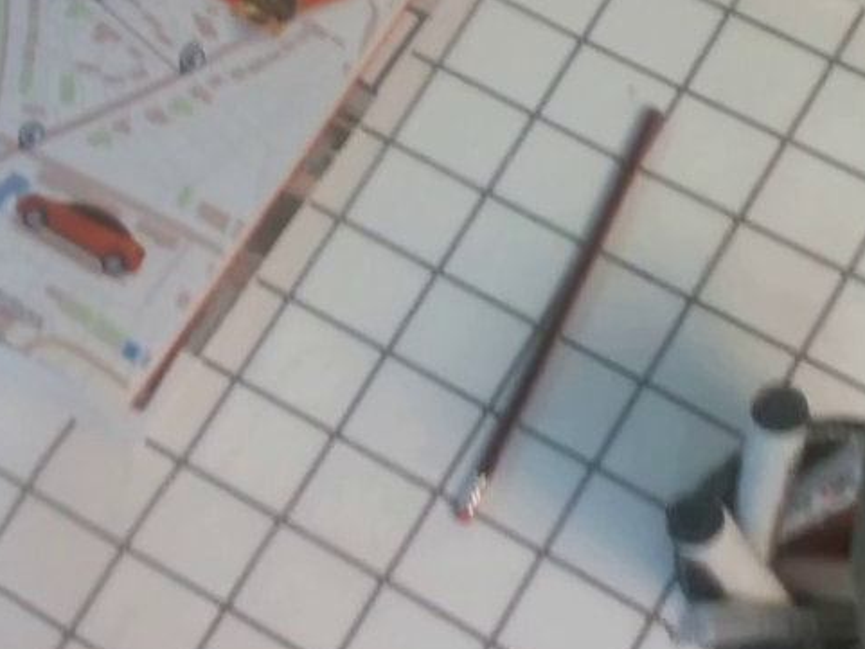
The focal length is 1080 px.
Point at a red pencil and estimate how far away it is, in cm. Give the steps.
Pixel: (650, 124)
Endpoints: (461, 517), (656, 110)
Size in the image = sqrt((656 - 461)^2 + (517 - 110)^2) = 451 px
True size ≈ 18.4 cm
Distance = focal length * true size / size in the image = 1080 * 18.4 / 451 = 44.1 cm
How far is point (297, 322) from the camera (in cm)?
44.7
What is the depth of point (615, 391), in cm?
43.0
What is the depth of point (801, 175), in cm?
44.3
